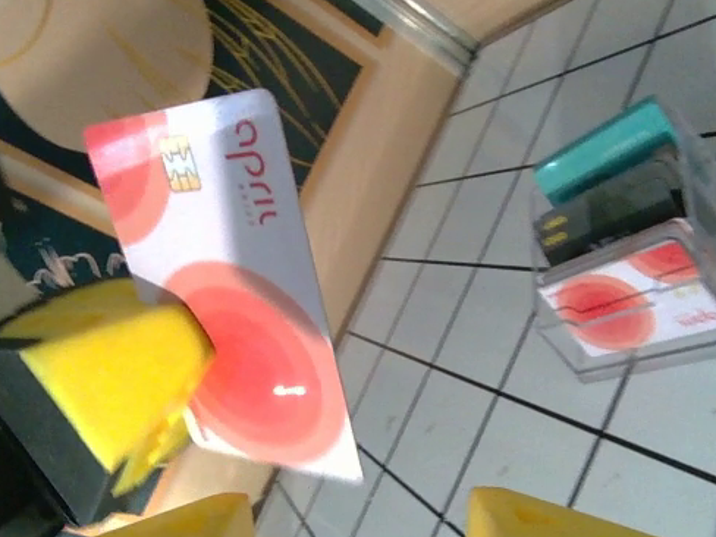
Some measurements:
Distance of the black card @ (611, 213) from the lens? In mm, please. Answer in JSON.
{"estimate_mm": 330}
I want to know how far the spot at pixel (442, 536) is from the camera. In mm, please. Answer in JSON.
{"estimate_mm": 402}
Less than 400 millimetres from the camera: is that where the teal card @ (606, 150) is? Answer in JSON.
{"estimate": true}
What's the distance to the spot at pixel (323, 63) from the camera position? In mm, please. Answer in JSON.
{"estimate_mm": 776}
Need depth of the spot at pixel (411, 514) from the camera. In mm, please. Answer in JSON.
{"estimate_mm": 443}
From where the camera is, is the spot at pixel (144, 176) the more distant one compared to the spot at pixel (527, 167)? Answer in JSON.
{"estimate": false}
